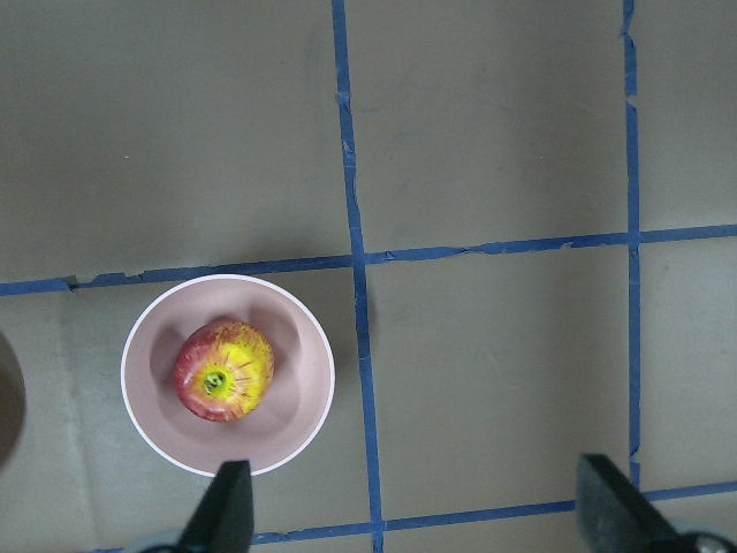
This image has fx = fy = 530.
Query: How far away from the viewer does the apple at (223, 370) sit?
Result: 0.388 meters
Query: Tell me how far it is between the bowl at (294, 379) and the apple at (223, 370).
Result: 0.073 meters
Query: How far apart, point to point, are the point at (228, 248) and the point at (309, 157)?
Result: 0.098 meters
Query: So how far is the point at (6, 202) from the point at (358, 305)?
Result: 0.288 meters
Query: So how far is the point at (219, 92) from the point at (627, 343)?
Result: 0.399 meters
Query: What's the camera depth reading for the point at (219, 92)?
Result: 0.414 meters
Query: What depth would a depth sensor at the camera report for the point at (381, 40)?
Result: 0.417 meters
